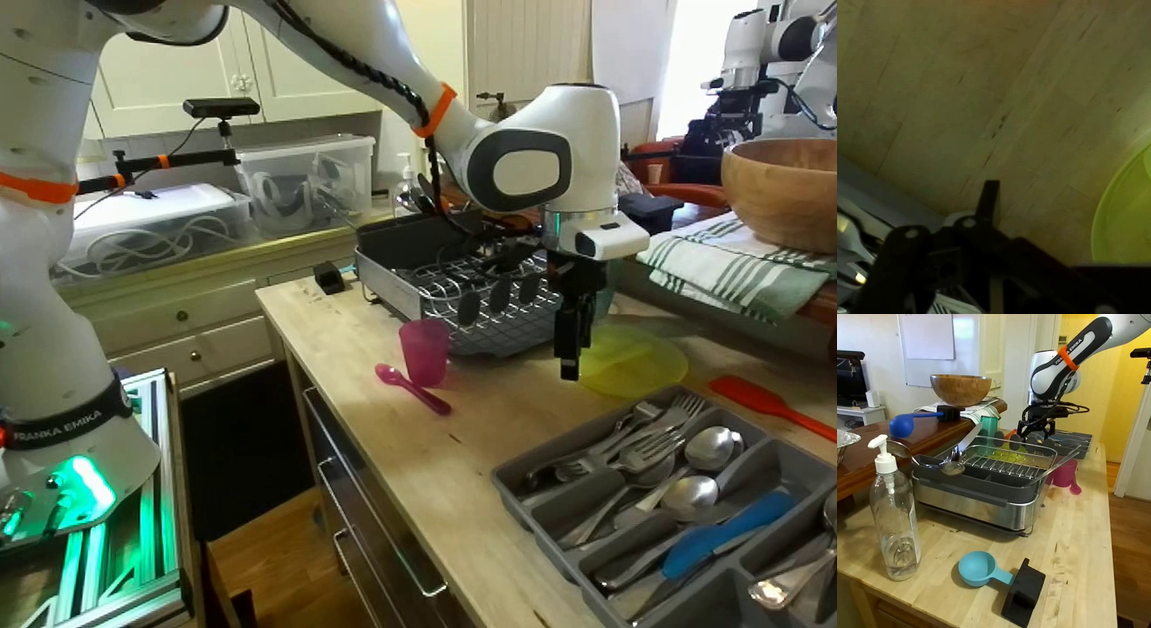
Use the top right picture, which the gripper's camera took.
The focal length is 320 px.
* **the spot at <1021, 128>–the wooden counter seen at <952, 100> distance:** 4.8 cm
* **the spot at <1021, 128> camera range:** 20.9 cm
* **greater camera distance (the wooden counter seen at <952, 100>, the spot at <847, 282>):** the spot at <847, 282>
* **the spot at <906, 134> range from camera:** 22.0 cm
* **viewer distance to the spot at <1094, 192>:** 22.2 cm
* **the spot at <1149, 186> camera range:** 21.5 cm
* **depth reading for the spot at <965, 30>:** 18.8 cm
